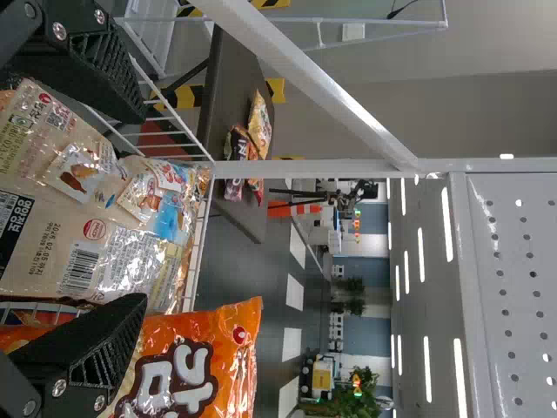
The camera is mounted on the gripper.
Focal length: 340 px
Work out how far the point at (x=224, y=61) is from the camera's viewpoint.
Roughly 1149 mm from the viewpoint.
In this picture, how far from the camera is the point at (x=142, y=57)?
It's 1861 mm away.
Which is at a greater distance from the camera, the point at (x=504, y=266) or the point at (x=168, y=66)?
The point at (x=168, y=66) lies farther out.
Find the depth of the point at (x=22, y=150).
215 mm.
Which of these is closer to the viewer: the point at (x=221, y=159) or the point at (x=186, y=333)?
the point at (x=186, y=333)
